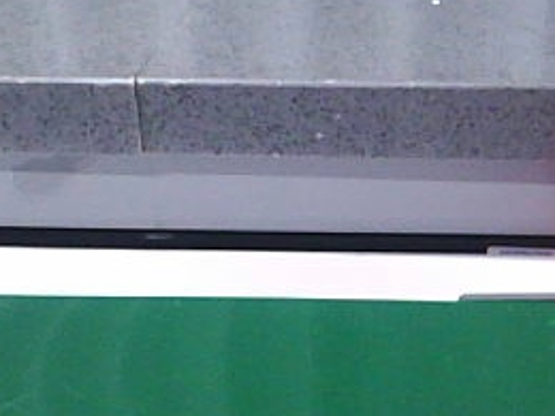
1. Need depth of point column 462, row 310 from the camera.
Close to 0.36 m.
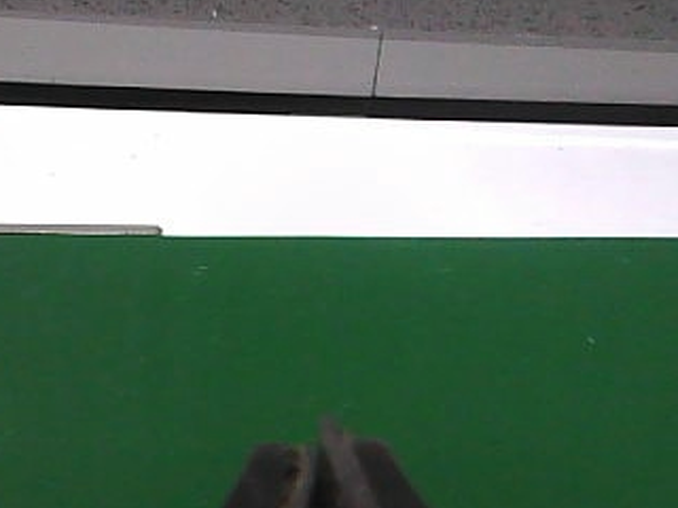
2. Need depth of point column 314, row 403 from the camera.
Close to 0.34 m.
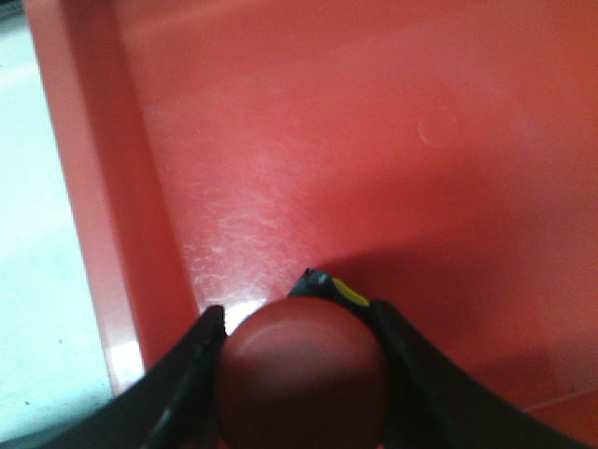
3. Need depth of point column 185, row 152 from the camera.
Close to 0.19 m.
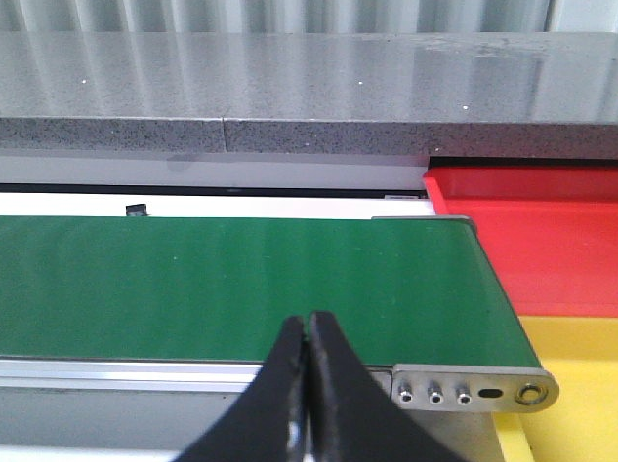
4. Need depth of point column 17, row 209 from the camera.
Close to 0.54 m.
